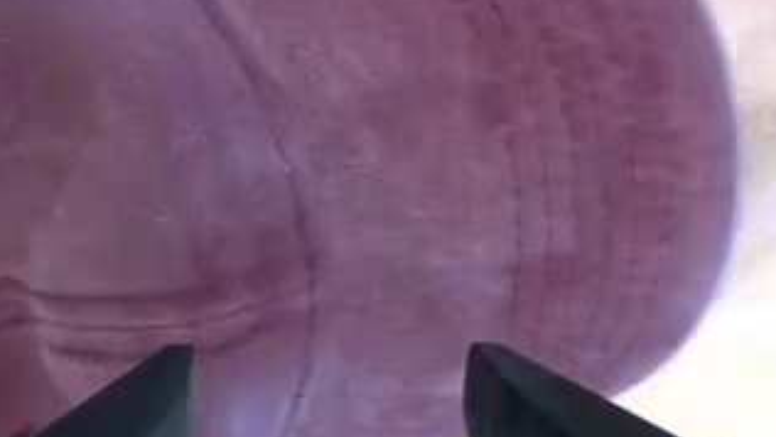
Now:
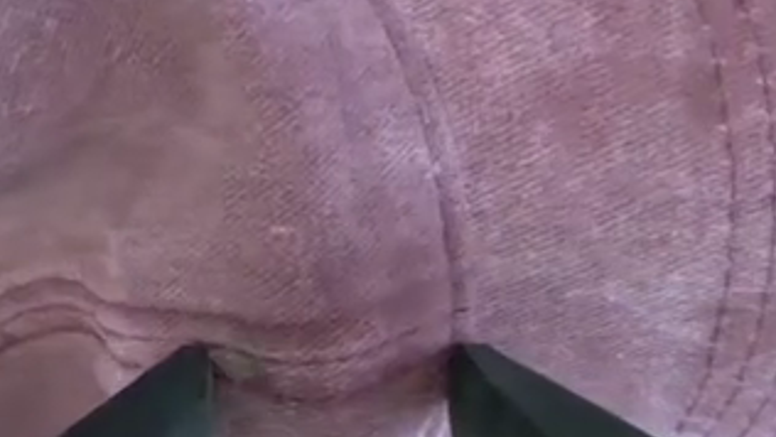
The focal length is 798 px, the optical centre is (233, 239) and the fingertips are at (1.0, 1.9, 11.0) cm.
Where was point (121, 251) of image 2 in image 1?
[44, 246]
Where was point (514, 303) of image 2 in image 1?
[359, 273]
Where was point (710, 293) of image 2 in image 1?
[507, 255]
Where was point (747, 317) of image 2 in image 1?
[536, 273]
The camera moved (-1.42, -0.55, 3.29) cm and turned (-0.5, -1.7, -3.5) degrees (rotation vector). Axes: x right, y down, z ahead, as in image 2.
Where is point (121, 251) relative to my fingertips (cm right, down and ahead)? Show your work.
Match in image 1: (44, 246)
Lens distortion: small
With the camera's turn undone = (44, 246) rotated by (0.5, 1.7, 3.5) degrees = (69, 228)
Shift in x = 69 − 121 = -52 px
Pixels from centre = 69 − 233 = -164 px
Depth = (focal length × move right − pixels from centre × move ahead) / shift = (798 × (-1.42) − (-164) × 3.29) / (-52) = (-1133.16 − (-539.56)) / (-52) = -593.6 / (-52) = 11.4 cm
Right of the camera = (x − centre x) × depth / focal length = (121 − 233) × 11.4 / 798 = -1.6 cm
Down from the camera = (y − centre y) × depth / focal length = (251 − 239) × 11.4 / 798 = 0.2 cm
From the fingertips = (right, down, depth) − fingertips = (-1.6, 0.2, 11.4) − (1.0, 1.9, 11.0) = (-2.6, -1.7, 0.4) cm
Would closing now pinch that exact spot? maybe
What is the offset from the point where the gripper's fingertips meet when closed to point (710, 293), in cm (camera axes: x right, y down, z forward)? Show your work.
Match in image 1: (507, 255)
Lens distortion: small
With the camera's turn undone = (507, 255) rotated by (0.5, 1.7, 3.5) degrees = (532, 266)
Shift in x = 532 − 710 = -178 px
Pixels from centre = 532 − 233 = 299 px
Depth = (focal length × move right − pixels from centre × move ahead) / shift = (798 × (-1.42) − 299 × 3.29) / (-178) = (-1133.16 − 983.71) / (-178) = -2116.87 / (-178) = 11.9 cm
Right of the camera = (x − centre x) × depth / focal length = (710 − 233) × 11.9 / 798 = 7.1 cm
Down from the camera = (y − centre y) × depth / focal length = (293 − 239) × 11.9 / 798 = 0.8 cm
From the fingertips = (right, down, depth) − fingertips = (7.1, 0.8, 11.9) − (1.0, 1.9, 11.0) = (6.1, -1.1, 0.9) cm
Would closing now pinch that exact spot? no
